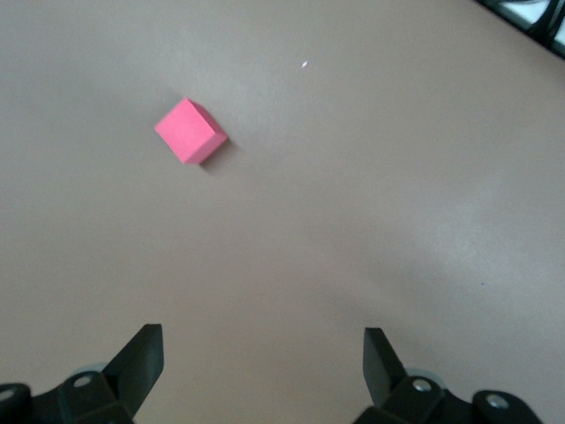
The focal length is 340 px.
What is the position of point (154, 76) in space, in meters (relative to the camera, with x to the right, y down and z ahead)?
(-0.189, -0.202, 0.493)

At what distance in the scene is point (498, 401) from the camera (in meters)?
0.095

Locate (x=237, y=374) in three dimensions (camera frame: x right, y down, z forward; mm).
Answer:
(-77, 255, 545)

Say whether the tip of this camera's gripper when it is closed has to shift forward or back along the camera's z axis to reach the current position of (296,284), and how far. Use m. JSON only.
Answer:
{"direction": "forward", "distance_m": 0.352}

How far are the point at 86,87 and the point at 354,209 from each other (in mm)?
435

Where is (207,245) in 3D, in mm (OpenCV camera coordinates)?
(-119, 45, 520)

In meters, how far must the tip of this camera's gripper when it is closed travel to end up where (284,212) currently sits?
0.346

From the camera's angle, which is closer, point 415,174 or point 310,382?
point 415,174

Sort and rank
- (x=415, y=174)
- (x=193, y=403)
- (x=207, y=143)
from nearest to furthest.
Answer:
(x=207, y=143)
(x=415, y=174)
(x=193, y=403)

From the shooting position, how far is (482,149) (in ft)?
1.539

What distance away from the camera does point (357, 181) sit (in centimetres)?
48.9

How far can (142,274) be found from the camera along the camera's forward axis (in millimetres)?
536

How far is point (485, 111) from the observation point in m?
0.462

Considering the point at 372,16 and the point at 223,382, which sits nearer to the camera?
the point at 372,16

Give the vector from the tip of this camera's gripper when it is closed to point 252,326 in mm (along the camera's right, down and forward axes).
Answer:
(-40, 110, 367)

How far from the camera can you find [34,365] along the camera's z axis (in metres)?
0.574

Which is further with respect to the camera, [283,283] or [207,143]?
[283,283]

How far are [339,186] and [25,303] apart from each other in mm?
544

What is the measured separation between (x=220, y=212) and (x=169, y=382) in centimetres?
29.8

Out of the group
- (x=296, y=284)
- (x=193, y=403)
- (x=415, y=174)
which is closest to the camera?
(x=415, y=174)

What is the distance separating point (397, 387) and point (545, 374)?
558 mm

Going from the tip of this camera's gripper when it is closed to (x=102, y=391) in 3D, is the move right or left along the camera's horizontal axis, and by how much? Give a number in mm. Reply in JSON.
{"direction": "left", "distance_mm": 44}

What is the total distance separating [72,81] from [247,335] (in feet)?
1.524

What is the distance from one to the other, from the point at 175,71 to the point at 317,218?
29.5 cm

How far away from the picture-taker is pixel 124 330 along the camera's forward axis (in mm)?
552

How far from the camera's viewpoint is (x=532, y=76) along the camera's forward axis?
452mm

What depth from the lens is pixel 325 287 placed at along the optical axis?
1.685 ft
